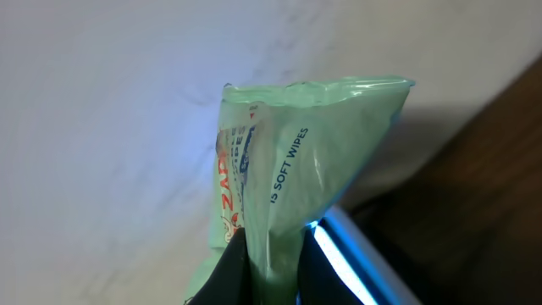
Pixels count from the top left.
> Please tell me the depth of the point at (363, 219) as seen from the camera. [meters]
Roughly 0.241 m.
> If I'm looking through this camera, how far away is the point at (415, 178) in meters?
Roughly 0.218 m.
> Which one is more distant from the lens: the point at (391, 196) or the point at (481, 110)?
The point at (391, 196).
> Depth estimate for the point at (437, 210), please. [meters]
Roughly 0.191 m.
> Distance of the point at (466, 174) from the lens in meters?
Roughly 0.187 m.
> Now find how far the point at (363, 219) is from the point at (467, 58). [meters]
Roughly 0.143 m.
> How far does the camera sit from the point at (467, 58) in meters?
Roughly 0.174 m.
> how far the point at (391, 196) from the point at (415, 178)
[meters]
Roughly 0.024 m.
